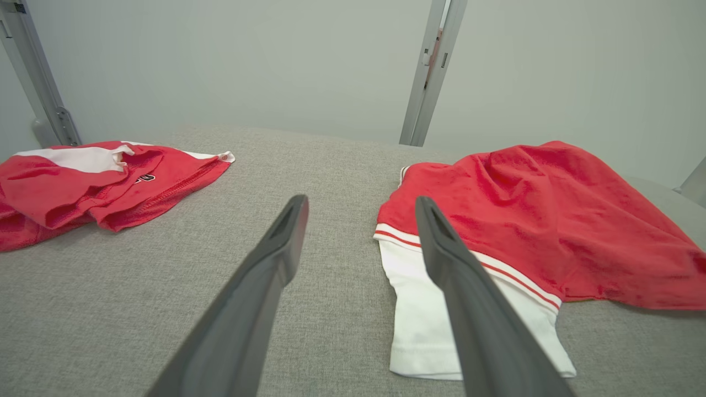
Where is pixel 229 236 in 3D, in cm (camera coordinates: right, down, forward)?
(-11.1, 4.2, 24.1)

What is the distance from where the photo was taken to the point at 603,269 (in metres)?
0.231

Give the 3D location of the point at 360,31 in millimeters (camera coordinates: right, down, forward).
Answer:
(21, -380, 640)

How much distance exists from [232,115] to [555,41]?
86.6 cm

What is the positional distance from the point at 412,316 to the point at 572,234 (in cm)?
17.1

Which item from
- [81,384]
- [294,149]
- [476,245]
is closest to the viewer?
[81,384]

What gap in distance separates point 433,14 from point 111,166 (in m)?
0.684

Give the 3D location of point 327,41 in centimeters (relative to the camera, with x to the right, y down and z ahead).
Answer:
(-6.0, -36.3, 65.2)

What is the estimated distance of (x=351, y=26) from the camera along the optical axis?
63.5 centimetres

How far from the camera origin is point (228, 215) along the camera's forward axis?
0.262m

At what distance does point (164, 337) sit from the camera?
0.171 metres

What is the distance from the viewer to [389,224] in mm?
258

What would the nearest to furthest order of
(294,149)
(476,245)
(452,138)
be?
(476,245) → (294,149) → (452,138)

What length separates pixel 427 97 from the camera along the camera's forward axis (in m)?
0.726

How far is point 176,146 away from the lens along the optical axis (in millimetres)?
373

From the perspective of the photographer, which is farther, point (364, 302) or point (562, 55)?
point (562, 55)

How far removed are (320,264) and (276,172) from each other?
15.3 cm

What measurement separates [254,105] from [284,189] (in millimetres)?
527

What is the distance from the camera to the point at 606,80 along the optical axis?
693 mm

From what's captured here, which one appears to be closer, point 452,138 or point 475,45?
point 475,45

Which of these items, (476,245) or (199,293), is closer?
(199,293)

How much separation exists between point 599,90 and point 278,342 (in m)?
0.978

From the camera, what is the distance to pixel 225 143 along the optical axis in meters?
0.393
